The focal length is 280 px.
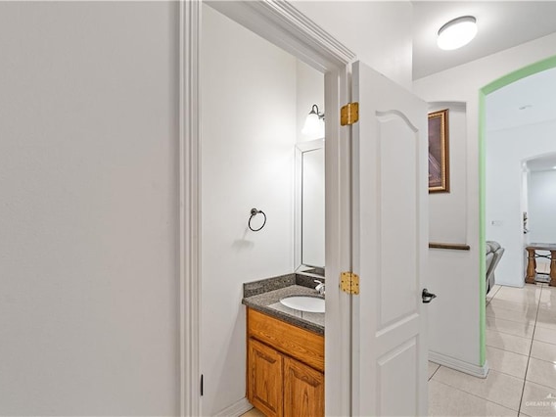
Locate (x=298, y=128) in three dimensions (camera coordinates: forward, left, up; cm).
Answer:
(251, -18, 71)

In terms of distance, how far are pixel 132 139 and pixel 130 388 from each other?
60 cm

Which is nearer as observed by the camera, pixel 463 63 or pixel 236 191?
pixel 236 191

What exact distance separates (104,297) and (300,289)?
1.89 m

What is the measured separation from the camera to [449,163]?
2766 mm

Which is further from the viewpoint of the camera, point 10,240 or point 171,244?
point 171,244

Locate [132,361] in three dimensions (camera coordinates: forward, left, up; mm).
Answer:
(663, 349, -367)

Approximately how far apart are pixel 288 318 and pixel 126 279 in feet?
4.04

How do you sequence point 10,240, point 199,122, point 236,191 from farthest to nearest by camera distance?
point 236,191
point 199,122
point 10,240

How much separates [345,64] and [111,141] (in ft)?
3.54

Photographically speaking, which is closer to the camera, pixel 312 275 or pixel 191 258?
pixel 191 258

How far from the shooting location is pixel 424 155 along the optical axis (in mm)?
1648

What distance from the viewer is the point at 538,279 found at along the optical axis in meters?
5.79

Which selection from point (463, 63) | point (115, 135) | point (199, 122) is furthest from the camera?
point (463, 63)

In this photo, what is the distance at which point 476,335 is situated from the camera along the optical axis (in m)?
2.55

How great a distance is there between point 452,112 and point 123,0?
2.96m

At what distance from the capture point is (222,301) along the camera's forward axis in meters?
1.97

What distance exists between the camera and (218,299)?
1.95 m

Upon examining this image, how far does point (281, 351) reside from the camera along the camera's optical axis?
5.90 feet

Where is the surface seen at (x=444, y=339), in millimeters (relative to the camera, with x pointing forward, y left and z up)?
(2732, -1581, -1241)

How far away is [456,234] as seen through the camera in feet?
8.89

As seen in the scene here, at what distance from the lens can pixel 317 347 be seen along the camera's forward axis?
1.58m

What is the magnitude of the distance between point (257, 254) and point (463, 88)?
239cm
